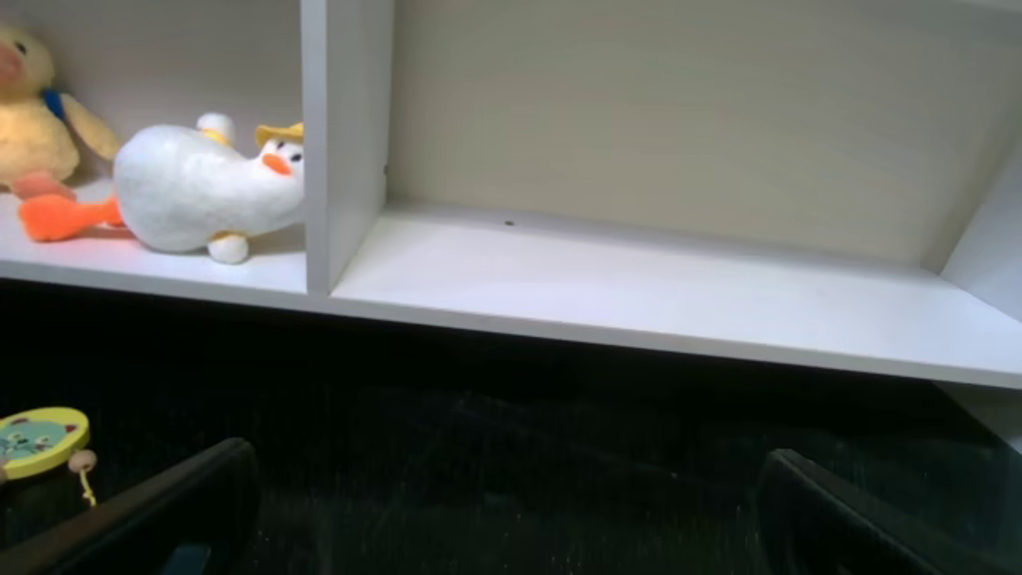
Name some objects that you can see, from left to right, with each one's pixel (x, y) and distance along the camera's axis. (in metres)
yellow rattle drum: [32, 443], 0.278 m
white duck plush toy: [179, 189], 0.293 m

